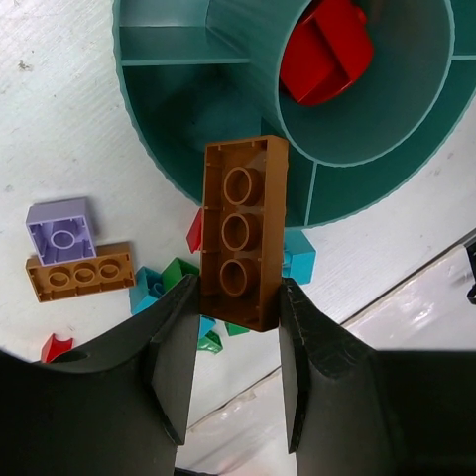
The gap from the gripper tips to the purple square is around 0.14 m.
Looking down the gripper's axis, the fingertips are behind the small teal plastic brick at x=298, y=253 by 0.09 m.
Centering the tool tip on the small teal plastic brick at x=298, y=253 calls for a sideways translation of 0.04 m to the right.
